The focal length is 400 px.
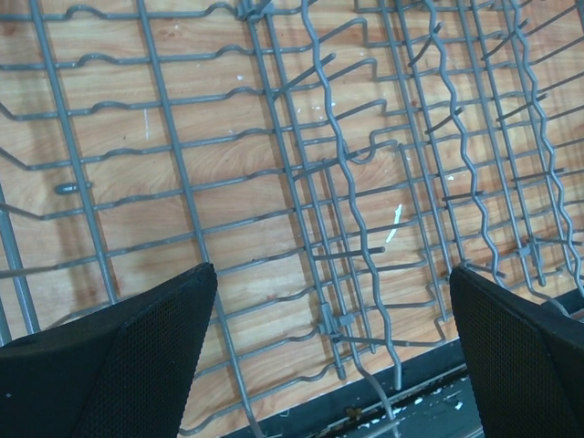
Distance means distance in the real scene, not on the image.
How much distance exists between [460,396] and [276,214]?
0.225m

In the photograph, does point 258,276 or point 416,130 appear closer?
point 258,276

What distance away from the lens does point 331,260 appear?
289 millimetres

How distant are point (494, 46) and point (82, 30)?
34.4 cm

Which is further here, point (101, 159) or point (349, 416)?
point (349, 416)

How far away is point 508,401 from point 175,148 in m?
0.229

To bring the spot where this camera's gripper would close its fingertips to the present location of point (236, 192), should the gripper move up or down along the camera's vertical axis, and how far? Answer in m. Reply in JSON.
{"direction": "up", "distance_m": 0.038}

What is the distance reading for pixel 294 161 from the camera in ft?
0.955

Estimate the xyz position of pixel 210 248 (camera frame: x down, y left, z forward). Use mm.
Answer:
(20, 53, 269)

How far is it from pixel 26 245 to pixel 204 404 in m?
0.143

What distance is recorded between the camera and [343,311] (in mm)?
291

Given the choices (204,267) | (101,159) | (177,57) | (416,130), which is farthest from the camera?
(416,130)

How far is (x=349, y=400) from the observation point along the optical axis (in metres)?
0.293

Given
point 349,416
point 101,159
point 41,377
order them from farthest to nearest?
point 349,416 > point 101,159 > point 41,377

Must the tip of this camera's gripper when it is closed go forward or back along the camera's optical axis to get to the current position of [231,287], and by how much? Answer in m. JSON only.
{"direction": "forward", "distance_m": 0.123}

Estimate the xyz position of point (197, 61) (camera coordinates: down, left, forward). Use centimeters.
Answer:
(-10.7, 6.3, 27.5)

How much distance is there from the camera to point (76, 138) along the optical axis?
25.0cm

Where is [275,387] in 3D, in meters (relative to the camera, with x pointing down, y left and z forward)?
(0.117, 0.011, 0.273)

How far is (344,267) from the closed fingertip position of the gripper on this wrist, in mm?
152

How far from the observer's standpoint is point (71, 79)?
0.252 meters

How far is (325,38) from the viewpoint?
0.928 ft

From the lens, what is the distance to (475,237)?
13.27 inches

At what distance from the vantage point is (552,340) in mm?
74

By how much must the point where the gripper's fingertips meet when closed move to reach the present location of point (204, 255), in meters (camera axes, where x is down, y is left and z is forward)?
(0.004, 0.071, 0.115)

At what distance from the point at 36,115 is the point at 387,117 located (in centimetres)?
23.9

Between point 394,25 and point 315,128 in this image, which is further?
point 394,25

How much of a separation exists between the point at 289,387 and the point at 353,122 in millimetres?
204
